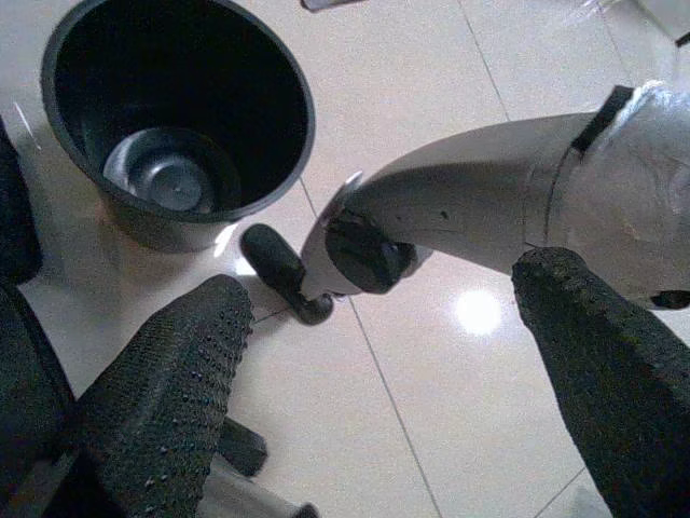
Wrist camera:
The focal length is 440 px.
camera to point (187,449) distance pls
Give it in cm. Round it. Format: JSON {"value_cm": 7}
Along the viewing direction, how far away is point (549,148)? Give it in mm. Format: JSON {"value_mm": 204}
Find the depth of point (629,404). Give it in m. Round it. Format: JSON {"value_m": 0.07}
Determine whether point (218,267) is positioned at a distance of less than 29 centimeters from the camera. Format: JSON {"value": false}
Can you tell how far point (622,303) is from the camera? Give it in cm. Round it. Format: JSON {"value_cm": 8}
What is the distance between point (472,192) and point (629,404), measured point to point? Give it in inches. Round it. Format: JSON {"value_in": 7}
